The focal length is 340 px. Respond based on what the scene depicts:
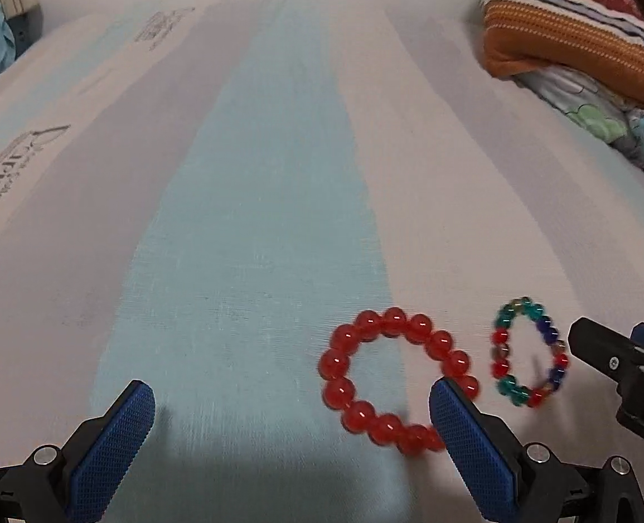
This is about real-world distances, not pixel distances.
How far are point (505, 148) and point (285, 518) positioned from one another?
41.0cm

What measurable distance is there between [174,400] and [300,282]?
0.289 ft

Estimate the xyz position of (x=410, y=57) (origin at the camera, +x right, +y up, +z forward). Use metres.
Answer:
(0.169, 0.376, 0.536)

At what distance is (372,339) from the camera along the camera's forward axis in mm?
163

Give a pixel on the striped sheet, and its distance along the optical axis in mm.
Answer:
(266, 204), 224 mm

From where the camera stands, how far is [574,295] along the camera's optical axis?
20.1 centimetres

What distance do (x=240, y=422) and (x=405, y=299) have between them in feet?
0.348

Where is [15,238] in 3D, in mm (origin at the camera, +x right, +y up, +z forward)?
(-230, 24, 182)

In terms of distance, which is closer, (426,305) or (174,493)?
(174,493)

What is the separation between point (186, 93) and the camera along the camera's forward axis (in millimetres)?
355

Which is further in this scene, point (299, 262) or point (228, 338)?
point (299, 262)

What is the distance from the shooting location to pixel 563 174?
341 mm

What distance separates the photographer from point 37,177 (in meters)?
0.236

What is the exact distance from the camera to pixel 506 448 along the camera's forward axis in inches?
2.65

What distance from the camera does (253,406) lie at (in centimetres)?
13.5

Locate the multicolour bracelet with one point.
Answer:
(529, 352)

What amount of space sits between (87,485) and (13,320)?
157 mm

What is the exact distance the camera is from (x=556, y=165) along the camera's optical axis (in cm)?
35.2

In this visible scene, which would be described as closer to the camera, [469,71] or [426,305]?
[426,305]
